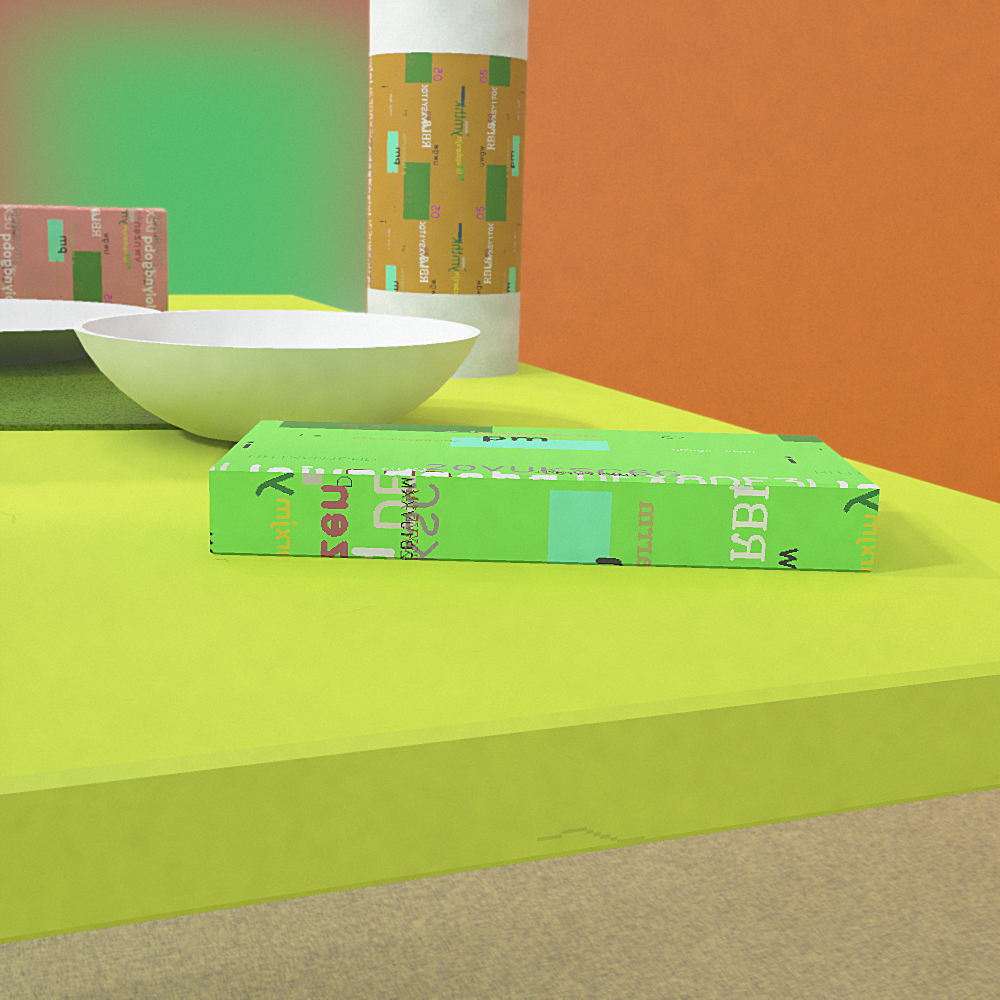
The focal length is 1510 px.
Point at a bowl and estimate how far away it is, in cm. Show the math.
Position in the image: (275, 376)
Endpoints: (107, 376), (451, 376)
Apparent span = 451 - 107 = 344 px
Actual span ~ 11.6 cm
Depth = focal length * actual span / apparent span = 1510 * 11.6 / 344 = 50.9 cm
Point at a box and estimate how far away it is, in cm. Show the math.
Position in the image: (542, 497)
Endpoints: (209, 486), (878, 505)
Apparent span = sqrt((878 - 209)**2 + (505 - 486)**2) = 669 px
Actual span ~ 16.3 cm
Depth = focal length * actual span / apparent span = 1510 * 16.3 / 669 = 36.8 cm
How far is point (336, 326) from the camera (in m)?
0.607
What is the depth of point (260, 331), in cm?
60.5
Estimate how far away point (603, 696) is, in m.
0.276
